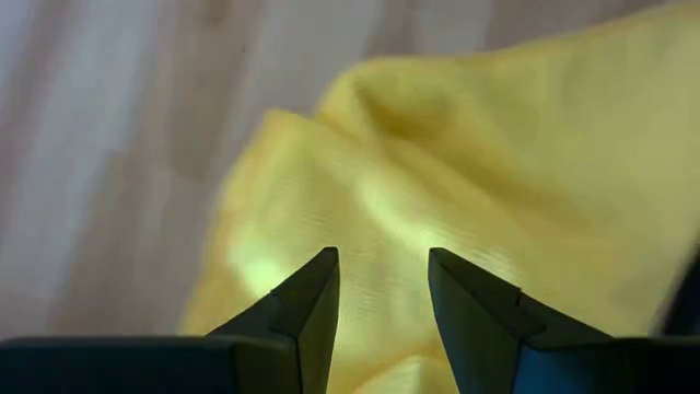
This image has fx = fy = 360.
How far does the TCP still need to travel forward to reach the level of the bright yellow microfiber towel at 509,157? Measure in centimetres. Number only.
6.5

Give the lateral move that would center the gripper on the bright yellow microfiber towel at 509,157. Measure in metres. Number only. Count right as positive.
0.062

